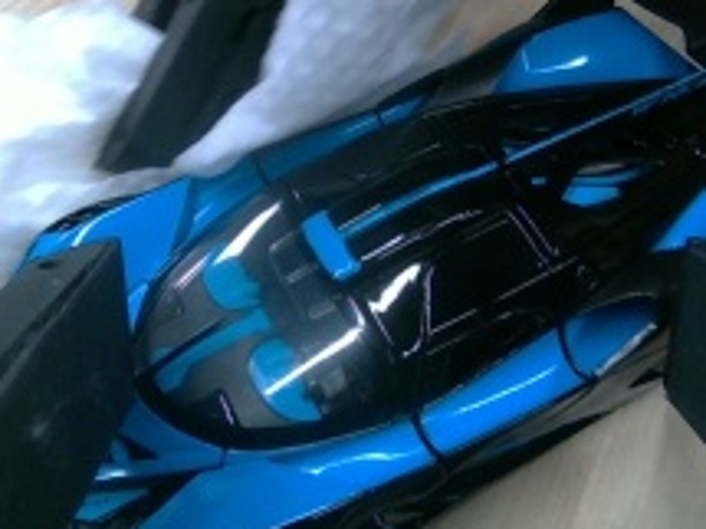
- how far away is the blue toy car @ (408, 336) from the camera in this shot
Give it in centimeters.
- 9.6 centimetres
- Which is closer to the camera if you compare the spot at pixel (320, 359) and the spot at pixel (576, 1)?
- the spot at pixel (320, 359)
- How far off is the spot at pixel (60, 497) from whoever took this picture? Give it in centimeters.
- 7.2 centimetres
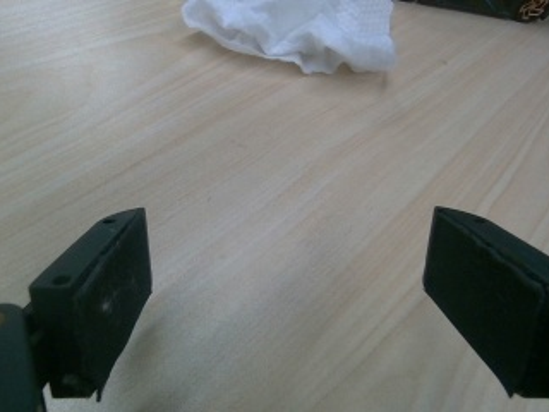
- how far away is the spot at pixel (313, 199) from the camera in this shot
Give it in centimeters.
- 14.8 centimetres
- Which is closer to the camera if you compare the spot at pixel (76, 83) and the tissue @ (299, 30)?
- the spot at pixel (76, 83)
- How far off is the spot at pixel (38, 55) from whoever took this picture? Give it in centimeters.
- 16.1 centimetres
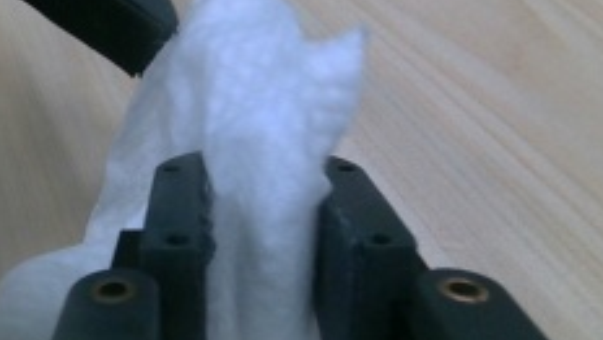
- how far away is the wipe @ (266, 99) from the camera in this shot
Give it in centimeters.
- 8.3 centimetres
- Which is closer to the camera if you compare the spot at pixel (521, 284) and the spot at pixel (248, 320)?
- the spot at pixel (248, 320)
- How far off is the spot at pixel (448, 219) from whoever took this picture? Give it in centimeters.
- 15.0 centimetres
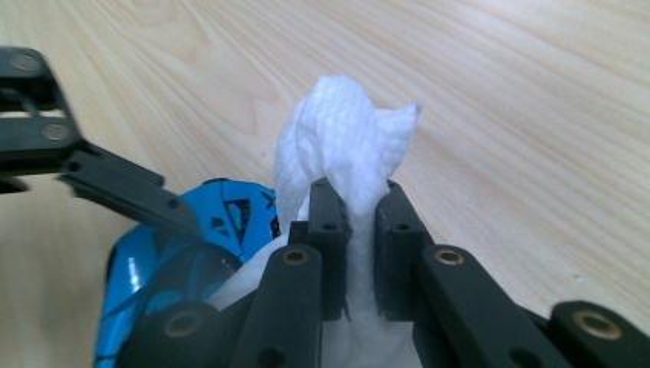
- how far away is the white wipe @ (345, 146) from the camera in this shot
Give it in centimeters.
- 8.6 centimetres
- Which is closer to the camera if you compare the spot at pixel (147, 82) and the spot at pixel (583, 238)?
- the spot at pixel (583, 238)
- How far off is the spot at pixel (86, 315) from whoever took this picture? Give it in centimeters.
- 13.5 centimetres
